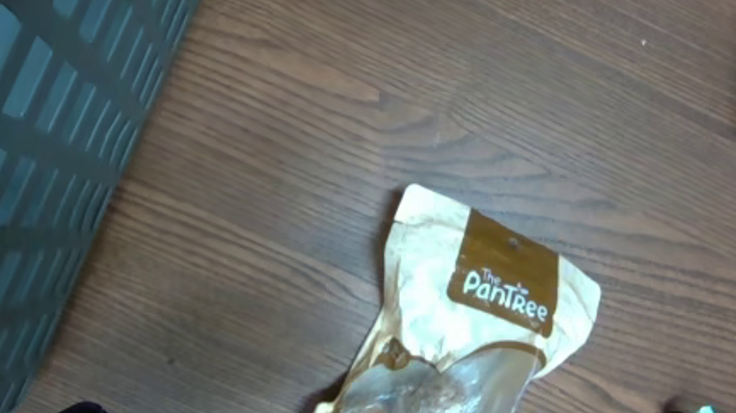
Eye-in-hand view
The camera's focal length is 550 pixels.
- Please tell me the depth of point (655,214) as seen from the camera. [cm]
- The camera is 39.7 cm from point (655,214).
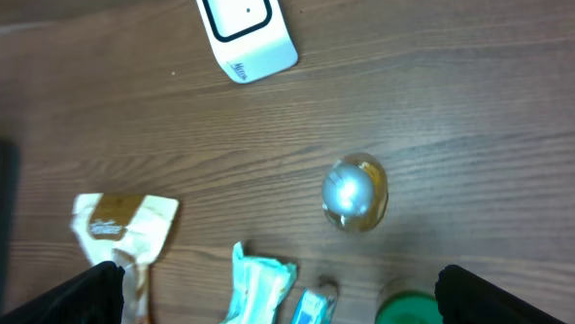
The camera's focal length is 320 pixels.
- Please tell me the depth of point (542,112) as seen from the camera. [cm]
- The camera is 30.6 cm from point (542,112).
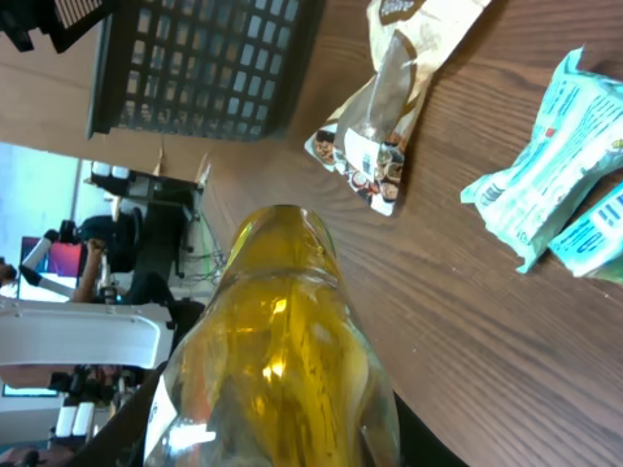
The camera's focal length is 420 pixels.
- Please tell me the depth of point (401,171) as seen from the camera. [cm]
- The camera is 42.1 cm from point (401,171).
